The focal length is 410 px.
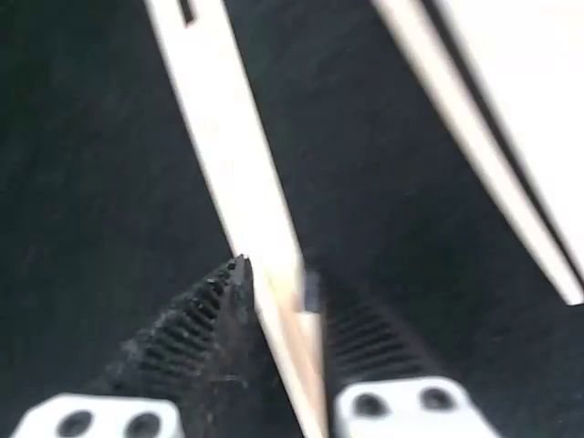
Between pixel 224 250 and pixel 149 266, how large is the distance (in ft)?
0.07

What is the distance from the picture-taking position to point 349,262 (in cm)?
13.7

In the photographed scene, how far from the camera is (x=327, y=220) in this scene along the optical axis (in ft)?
0.44

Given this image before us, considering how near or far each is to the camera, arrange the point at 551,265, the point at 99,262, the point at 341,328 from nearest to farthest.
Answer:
the point at 341,328 → the point at 99,262 → the point at 551,265

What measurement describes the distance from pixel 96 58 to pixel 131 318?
7.6cm

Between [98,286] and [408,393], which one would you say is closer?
[408,393]

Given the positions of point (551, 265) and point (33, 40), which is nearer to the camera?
point (33, 40)

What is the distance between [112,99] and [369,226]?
86 millimetres

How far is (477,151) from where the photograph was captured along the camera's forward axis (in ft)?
0.45

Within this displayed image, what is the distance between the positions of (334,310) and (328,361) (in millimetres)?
17

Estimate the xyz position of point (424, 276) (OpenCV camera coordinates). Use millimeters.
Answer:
(48, 22, 144)

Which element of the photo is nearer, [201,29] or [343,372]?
[343,372]

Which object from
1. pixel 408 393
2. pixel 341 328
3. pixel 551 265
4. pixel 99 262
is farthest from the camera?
pixel 551 265

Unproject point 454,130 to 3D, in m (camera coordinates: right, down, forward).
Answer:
(0.054, -0.027, 0.134)

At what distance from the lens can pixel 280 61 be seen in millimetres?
121

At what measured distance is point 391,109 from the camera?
0.425 ft

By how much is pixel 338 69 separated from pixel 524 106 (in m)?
0.06

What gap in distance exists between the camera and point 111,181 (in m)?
0.12

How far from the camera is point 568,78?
129mm

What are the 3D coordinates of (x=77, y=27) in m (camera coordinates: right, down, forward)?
(-0.055, -0.049, 0.110)

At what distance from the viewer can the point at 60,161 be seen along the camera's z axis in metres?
0.12

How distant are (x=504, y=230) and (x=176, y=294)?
11.3 cm

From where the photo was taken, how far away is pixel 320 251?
5.26 inches
